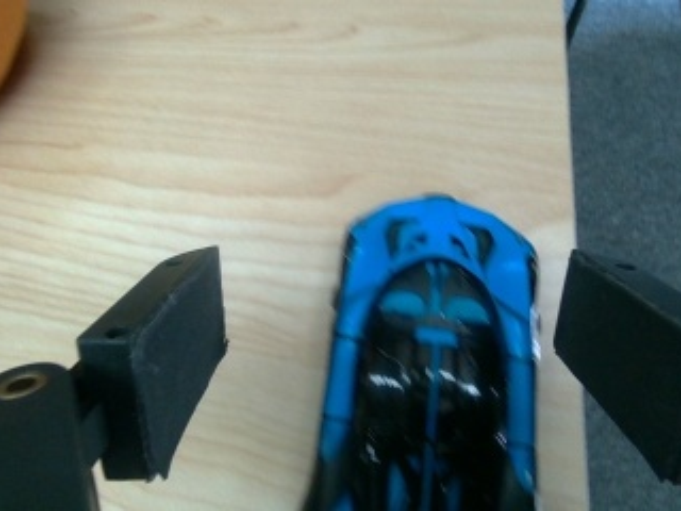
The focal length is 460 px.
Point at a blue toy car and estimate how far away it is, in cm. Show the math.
Position in the image: (428, 431)
Edge pixels: (330, 352), (537, 355)
Size in pixels = √((537 - 330)² + (355 - 352)²) = 207 px
Physical size ≈ 6.2 cm
Depth = focal length × physical size / size in pixels = 460 × 6.2 / 207 = 13.8 cm
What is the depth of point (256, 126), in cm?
22.1
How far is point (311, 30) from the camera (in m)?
0.248
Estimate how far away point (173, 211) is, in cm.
20.1
